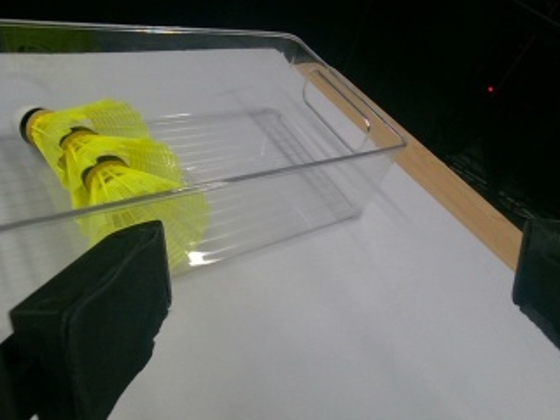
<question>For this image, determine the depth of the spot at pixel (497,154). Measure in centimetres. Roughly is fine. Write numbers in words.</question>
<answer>one hundred sixty-one centimetres</answer>
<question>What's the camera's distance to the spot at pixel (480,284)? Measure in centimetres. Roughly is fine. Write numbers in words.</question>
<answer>twenty-nine centimetres</answer>
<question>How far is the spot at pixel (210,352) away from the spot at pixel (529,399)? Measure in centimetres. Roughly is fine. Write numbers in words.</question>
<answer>twenty-one centimetres</answer>
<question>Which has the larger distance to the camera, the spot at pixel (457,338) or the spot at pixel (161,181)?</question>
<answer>the spot at pixel (457,338)</answer>
